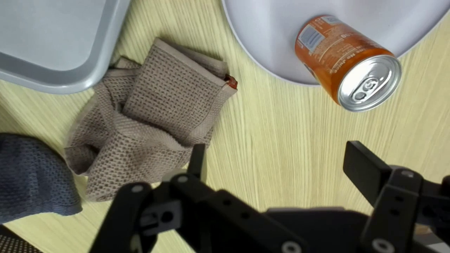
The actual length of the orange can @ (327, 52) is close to 111mm.
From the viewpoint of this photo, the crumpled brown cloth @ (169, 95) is 265mm away.
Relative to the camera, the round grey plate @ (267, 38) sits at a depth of 279mm.
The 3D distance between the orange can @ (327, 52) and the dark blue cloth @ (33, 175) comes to 353mm.
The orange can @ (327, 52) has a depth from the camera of 228mm.
